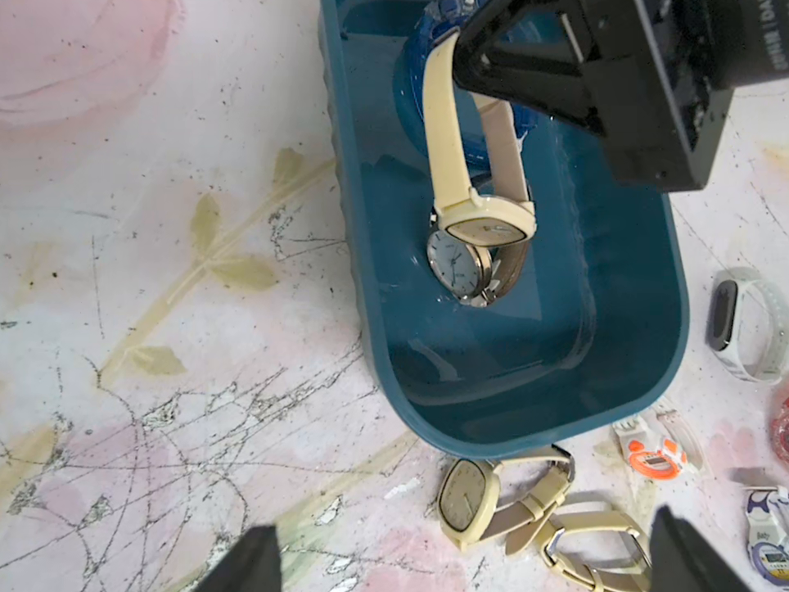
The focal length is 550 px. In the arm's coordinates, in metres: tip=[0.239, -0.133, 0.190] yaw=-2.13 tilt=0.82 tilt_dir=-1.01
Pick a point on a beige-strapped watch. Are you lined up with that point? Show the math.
Beige-strapped watch: at (471, 486)
Going straight down, the gripper lands at: (304, 455)
Error right in the picture ≈ 0.074 m
Error up in the picture ≈ -0.014 m
Picture right, in the arm's axes = (cos(yaw), sin(yaw)) = (cos(-2.13), sin(-2.13)) = (-0.531, -0.848)
Picture up, in the arm's axes = (-sin(yaw), cos(yaw)) = (0.848, -0.531)
Move = error right * picture right + error up * picture up = 0.074 * (-0.531, -0.848) + (-0.014) * (0.848, -0.531) = (-0.051, -0.055) m
Target = tip + move = (0.239, -0.133) + (-0.051, -0.055) = (0.188, -0.188) m
Distance to move = sqrt((-0.051)^2 + (-0.055)^2) = 0.075 m
Lined up (within 0.02 m)? 0.075 >= 0.02, so no
